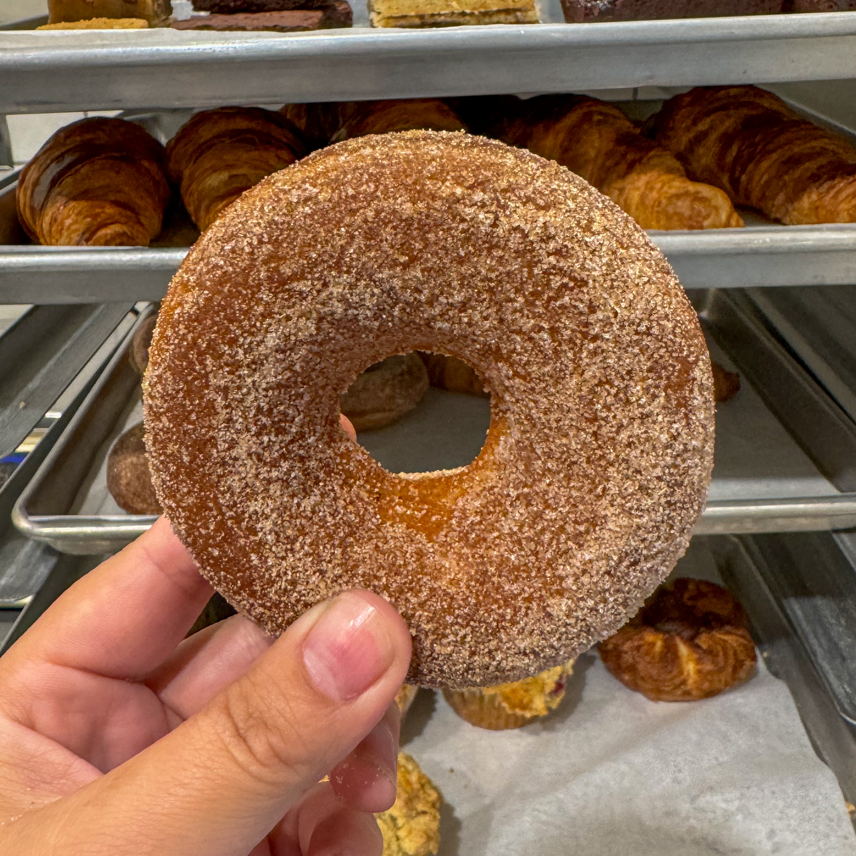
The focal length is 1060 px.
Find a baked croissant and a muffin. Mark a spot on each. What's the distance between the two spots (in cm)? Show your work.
Baked croissant: at (617, 162), depth ≈ 49.0 cm
Muffin: at (511, 700), depth ≈ 53.4 cm
Difference across the image ≈ 26.3 cm
Depth difference = 53.4 − 49.0 = 4.4 cm
Straight-line distance = √(difference across the image² + depth difference²) = √(26.3² + 4.4²) = 26.7 cm
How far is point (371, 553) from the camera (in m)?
0.34
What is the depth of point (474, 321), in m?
0.32
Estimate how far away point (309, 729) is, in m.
0.32
